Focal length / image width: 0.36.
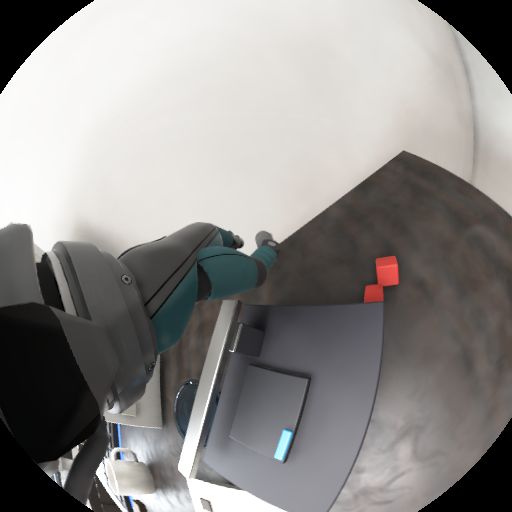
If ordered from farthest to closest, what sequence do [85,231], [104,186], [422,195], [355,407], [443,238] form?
[85,231] → [104,186] → [422,195] → [443,238] → [355,407]

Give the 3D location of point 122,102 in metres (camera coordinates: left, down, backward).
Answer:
(0.245, -0.282, -0.183)

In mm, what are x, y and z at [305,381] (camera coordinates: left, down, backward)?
(-36, 91, -107)

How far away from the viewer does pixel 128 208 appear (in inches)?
12.80

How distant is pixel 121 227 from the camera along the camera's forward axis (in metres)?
0.35

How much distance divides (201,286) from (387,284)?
16.1 cm

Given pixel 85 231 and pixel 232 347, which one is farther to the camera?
pixel 85 231

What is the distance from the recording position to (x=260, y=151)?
32.2cm

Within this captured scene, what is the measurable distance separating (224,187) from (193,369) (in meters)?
0.35

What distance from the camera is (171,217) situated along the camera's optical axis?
0.37 metres

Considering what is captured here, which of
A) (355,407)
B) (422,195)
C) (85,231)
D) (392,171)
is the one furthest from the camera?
(85,231)

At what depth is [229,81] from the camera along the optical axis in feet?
0.71

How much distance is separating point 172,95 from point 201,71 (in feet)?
0.22

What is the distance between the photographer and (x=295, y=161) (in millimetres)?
349

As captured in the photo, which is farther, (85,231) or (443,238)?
(85,231)

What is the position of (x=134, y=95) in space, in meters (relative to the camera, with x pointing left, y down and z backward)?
(0.219, -0.290, -0.183)

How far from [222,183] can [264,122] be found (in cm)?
15.1

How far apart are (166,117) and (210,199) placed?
19.7 cm

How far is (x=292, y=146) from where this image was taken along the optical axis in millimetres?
325

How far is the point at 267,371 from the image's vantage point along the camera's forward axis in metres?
0.13

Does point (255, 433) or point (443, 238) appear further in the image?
point (443, 238)

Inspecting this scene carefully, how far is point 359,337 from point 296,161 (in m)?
0.36

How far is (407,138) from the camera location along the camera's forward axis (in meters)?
0.33
